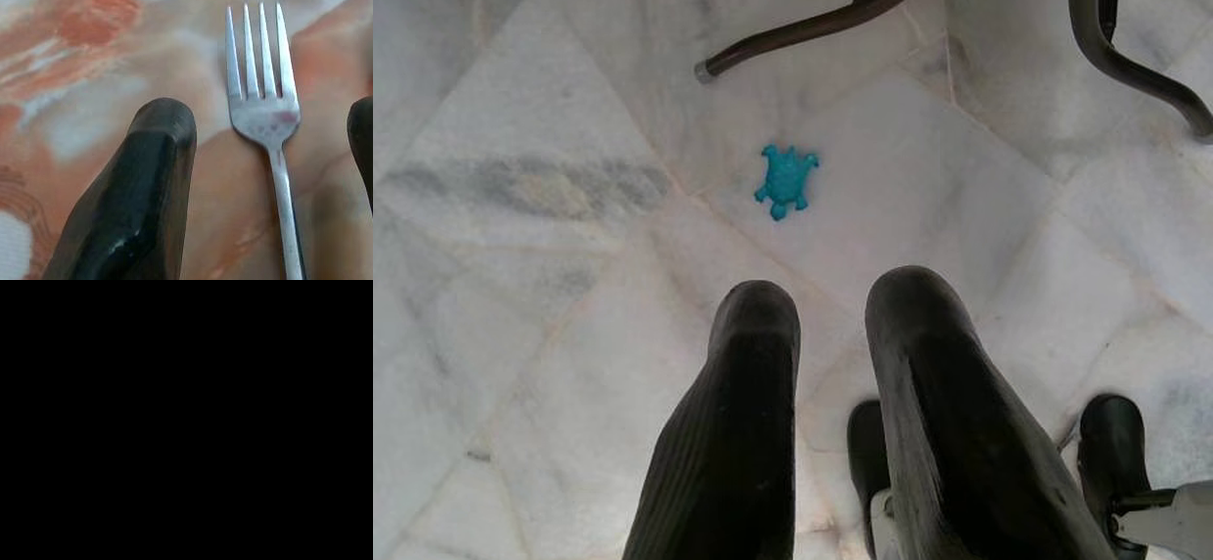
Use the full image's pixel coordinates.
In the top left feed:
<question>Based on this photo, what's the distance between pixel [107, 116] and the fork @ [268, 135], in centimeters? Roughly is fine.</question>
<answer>approx 6 centimeters</answer>
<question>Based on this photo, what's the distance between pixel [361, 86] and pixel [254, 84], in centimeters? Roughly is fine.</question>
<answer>approx 4 centimeters</answer>
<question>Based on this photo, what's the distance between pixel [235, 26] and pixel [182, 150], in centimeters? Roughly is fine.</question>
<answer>approx 10 centimeters</answer>
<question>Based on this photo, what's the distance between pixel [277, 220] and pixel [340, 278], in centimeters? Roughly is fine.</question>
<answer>approx 2 centimeters</answer>
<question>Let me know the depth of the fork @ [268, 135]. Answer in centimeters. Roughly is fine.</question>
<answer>Its depth is about 13 centimeters.</answer>
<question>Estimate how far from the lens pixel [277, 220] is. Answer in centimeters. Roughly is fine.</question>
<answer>It's about 11 centimeters away.</answer>
